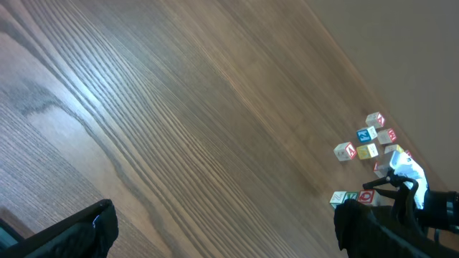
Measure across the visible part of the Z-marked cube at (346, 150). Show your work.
Physical size: about 4.0 cm
Opposite edges: (336, 156), (353, 147)
Size in the image = sqrt((353 - 336)^2 + (156 - 147)^2) = 19 px
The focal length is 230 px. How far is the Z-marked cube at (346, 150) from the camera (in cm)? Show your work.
Depth = focal length * physical size / size in the image = 230 * 4.0 / 19 = 48.4 cm
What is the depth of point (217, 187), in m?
0.374
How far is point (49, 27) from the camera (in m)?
0.322
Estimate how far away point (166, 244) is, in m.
0.319
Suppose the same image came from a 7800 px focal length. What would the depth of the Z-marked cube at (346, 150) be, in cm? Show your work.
Depth = focal length * physical size / size in the image = 7800 * 4.0 / 19 = 1642.1 cm
